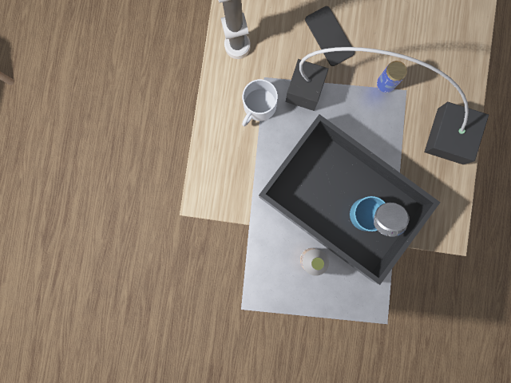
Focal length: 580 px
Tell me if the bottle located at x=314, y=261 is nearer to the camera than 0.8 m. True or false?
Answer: false
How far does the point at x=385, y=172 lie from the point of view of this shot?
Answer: The depth is 1.52 m.
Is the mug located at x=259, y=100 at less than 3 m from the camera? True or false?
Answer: true
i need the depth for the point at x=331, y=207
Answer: Maybe 1.59 m.
